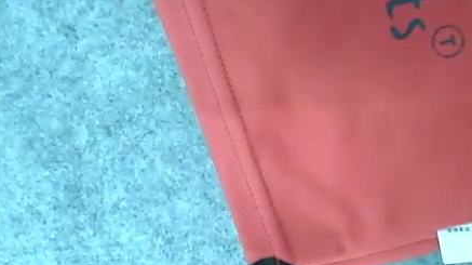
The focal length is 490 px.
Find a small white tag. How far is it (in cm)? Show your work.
Pixel: (458, 243)
Edges: (456, 226), (463, 262)
Apparent size = √((463 - 456)² + (262 - 226)²) = 37 px
Real size ≈ 1.5 cm
Distance = focal length · real size / apparent size = 490 · 1.5 / 37 = 19.9 cm
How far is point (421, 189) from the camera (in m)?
0.190
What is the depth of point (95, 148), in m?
0.196
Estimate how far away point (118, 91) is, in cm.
18.9
